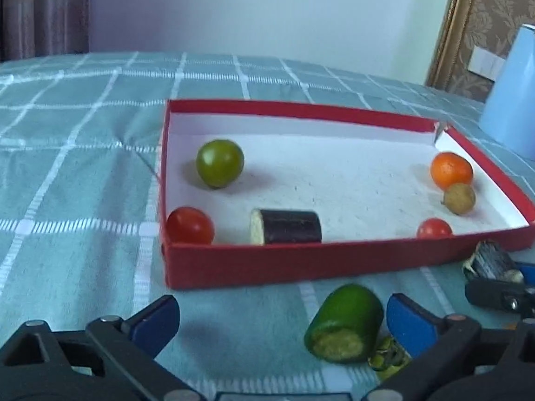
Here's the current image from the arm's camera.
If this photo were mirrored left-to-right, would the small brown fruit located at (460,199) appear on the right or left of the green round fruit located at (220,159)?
Left

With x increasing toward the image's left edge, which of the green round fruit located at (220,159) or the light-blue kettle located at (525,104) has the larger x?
The green round fruit

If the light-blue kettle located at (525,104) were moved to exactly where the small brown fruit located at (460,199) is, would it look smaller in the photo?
No

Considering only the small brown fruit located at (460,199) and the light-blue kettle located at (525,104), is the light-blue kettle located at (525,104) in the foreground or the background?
The background

